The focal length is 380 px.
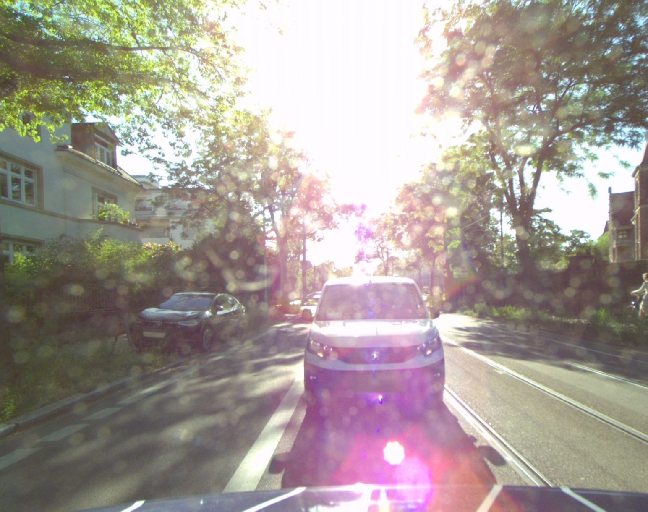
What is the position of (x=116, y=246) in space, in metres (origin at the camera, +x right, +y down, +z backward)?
(-10.33, -0.34, -21.04)

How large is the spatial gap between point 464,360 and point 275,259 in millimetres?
28731

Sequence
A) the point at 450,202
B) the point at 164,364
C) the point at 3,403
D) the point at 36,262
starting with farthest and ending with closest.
1. the point at 450,202
2. the point at 36,262
3. the point at 164,364
4. the point at 3,403

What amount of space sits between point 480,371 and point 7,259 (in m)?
18.2

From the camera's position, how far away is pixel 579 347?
31.2 feet

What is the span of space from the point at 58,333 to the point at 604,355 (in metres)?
14.5

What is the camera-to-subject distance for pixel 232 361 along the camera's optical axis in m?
9.82

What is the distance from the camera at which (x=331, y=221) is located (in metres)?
39.4

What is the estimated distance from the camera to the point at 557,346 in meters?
9.91

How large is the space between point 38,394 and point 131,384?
1539mm

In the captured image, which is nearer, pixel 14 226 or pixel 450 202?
pixel 14 226

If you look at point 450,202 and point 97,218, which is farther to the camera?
point 450,202

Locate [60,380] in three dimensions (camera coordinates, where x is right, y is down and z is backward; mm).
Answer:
(-4248, 2073, -6673)

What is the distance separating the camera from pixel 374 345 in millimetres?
4380

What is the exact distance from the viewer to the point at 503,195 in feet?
48.9

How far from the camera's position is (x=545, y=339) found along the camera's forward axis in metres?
11.3

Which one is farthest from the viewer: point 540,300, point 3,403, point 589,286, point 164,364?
point 540,300

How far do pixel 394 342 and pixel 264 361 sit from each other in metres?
5.79

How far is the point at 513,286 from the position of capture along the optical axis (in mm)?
23242

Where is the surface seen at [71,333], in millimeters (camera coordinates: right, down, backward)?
(-7243, 2320, -12009)

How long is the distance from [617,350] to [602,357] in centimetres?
75

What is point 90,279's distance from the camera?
575 inches

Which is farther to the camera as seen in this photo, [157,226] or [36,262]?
[157,226]
